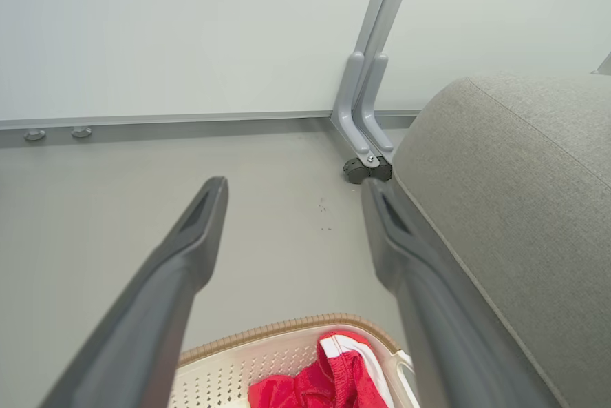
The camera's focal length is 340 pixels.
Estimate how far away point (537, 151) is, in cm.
41.9
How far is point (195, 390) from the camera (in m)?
0.353
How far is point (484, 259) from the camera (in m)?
0.472
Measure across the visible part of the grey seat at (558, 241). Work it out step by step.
Actual span ~ 43.6 cm
Edges: (558, 78), (558, 398)
Apparent span = 398 - 78 = 320 px
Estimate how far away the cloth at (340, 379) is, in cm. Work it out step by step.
Actual span ~ 13.9 cm
Edges: (265, 379), (384, 379)
Apparent span = 384 - 265 = 119 px
Depth = focal length * actual span / apparent span = 340 * 13.9 / 119 = 39.7 cm
